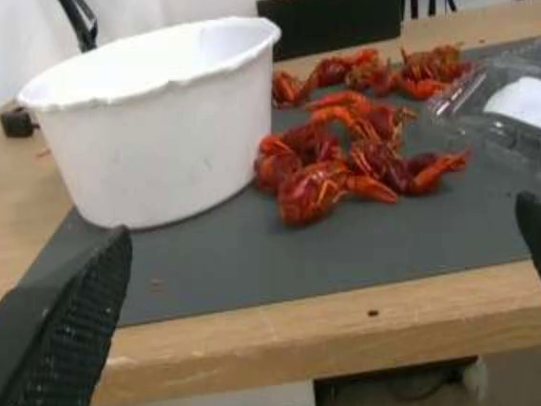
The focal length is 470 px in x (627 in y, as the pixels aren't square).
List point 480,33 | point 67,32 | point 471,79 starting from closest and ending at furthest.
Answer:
1. point 471,79
2. point 480,33
3. point 67,32

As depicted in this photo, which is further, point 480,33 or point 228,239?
point 480,33

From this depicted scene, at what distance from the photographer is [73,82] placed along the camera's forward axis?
1.508 feet

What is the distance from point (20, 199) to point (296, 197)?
32.0 cm

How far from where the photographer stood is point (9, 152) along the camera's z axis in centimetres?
61.7

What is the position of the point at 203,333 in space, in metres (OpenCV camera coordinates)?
(-0.039, 0.057, 0.273)

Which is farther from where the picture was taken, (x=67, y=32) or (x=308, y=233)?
(x=67, y=32)

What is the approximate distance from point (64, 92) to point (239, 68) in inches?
7.74

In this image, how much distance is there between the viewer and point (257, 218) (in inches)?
14.21

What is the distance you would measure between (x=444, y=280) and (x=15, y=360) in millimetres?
240

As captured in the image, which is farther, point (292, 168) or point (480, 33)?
point (480, 33)

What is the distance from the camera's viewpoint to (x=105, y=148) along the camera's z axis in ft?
1.133

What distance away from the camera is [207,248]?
343 millimetres

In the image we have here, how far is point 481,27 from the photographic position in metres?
0.705

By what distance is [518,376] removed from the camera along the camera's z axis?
120.1 cm

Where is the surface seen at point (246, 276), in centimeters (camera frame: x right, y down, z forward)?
(-1.6, 3.6, 30.7)

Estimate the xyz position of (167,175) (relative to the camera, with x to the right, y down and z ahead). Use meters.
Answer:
(-0.079, -0.016, 0.357)

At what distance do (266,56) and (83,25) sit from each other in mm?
447

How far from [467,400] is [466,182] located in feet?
3.219

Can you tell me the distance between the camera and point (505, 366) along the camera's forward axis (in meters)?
1.228

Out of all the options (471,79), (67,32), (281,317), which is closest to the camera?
(281,317)

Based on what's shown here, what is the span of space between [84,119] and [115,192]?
0.050 meters

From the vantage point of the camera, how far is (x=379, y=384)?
4.128 feet
